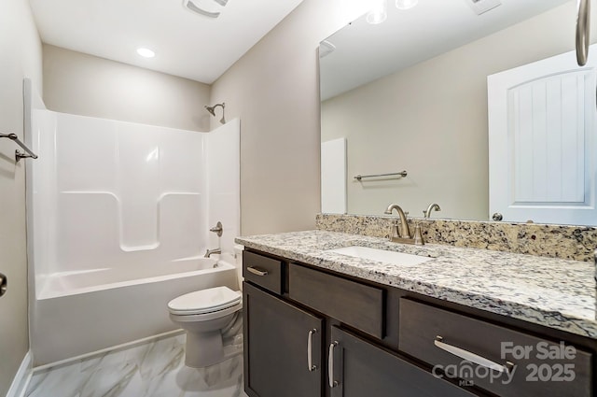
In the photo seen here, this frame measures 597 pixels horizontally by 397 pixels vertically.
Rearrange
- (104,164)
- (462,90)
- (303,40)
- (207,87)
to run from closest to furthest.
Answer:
(462,90), (303,40), (104,164), (207,87)

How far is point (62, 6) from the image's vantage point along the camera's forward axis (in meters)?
1.93

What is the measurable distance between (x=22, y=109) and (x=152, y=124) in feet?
3.97

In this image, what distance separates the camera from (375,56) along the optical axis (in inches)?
58.4

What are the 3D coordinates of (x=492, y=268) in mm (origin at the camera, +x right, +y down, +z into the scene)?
(545, 197, 771)

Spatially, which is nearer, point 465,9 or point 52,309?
point 465,9

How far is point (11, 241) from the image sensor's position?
148 centimetres

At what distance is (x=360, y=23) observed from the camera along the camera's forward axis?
4.96 feet

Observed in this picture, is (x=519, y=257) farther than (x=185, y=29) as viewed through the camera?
No

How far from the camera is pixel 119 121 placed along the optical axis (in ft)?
8.89

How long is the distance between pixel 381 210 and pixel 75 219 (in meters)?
2.71

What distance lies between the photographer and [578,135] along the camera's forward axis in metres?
0.86

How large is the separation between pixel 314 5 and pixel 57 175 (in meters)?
2.58

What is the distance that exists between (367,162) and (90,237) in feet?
8.57

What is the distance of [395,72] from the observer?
1394mm

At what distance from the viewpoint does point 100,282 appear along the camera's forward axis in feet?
8.45

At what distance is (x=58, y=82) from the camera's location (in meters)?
2.46

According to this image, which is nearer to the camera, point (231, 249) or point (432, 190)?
point (432, 190)

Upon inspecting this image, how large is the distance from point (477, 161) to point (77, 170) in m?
3.11

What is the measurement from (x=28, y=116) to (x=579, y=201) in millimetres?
2872

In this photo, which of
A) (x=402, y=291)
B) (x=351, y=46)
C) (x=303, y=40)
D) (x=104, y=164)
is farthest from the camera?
(x=104, y=164)

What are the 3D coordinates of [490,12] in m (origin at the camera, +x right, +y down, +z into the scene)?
(0.76, -0.73, 1.08)

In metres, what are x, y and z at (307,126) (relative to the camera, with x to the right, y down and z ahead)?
(0.06, -0.48, 1.84)
